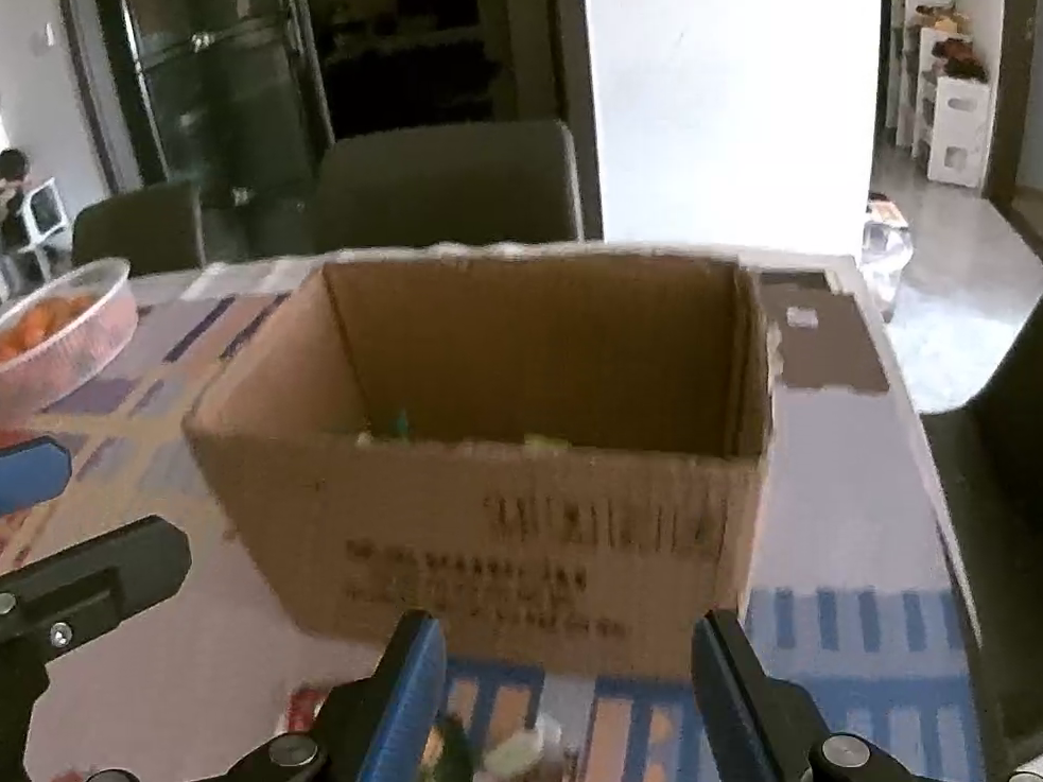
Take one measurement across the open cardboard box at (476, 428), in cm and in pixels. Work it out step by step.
Physical size: about 20.1 cm
Edges: (464, 655), (486, 248)
Size in pixels = sqrt((486 - 464)^2 + (655 - 248)^2) = 408 px
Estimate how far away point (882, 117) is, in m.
3.43
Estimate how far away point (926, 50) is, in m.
2.66
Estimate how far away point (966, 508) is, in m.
0.63
